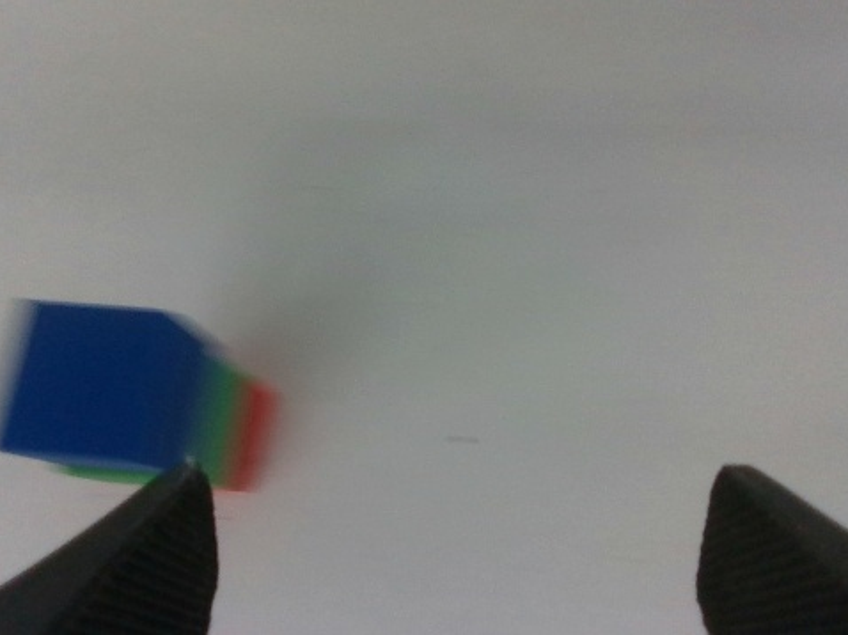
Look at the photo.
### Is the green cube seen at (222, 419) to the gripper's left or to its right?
Confirmed: left.

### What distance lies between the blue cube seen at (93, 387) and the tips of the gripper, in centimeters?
It's 18.0 centimeters.

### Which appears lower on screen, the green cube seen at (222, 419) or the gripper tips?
The gripper tips are lower in the 2D image.

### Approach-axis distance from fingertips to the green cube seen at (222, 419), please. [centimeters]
19.9 centimeters in the pointing direction.

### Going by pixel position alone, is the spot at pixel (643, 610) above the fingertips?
No.

